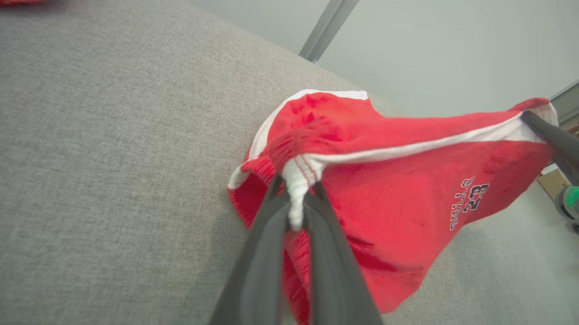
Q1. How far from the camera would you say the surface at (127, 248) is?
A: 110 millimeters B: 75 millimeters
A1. A

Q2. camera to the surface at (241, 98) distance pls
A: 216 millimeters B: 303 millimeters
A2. A

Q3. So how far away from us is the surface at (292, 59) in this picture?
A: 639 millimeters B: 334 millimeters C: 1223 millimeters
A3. B

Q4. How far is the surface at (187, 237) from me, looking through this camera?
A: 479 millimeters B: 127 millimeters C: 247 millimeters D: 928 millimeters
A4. B

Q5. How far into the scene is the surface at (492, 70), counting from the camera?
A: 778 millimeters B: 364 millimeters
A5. A

